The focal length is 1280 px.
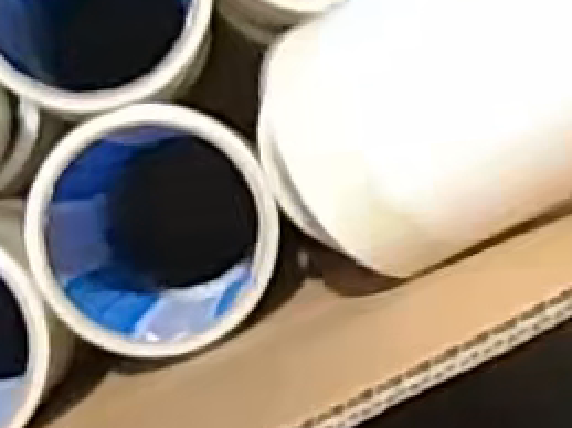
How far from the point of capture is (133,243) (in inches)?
25.49

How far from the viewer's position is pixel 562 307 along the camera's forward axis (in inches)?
11.80

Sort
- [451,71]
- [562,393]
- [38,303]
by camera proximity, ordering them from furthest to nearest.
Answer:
1. [562,393]
2. [38,303]
3. [451,71]

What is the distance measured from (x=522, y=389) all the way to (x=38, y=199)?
16.45 inches

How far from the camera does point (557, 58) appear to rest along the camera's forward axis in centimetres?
40.2

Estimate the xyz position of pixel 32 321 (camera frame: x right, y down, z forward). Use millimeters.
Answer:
(-87, 37, 450)

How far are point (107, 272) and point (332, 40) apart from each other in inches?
8.80

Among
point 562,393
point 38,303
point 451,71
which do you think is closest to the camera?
point 451,71

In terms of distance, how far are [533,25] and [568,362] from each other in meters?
0.423

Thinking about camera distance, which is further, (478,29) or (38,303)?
(38,303)

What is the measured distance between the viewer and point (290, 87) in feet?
1.297

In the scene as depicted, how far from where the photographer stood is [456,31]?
1.331 ft

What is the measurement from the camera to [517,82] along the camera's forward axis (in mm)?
403

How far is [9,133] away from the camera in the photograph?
0.603 meters

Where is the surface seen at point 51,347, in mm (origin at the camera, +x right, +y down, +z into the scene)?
(-81, 47, 454)

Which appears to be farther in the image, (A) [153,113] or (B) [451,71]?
(A) [153,113]

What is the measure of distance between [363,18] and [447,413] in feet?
1.371

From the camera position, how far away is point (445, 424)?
777mm

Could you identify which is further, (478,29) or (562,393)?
(562,393)

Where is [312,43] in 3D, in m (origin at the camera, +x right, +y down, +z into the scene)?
(0.008, -0.054, 0.401)

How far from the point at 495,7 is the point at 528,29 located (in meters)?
0.013

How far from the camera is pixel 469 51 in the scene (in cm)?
40.5

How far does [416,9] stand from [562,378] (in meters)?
0.435
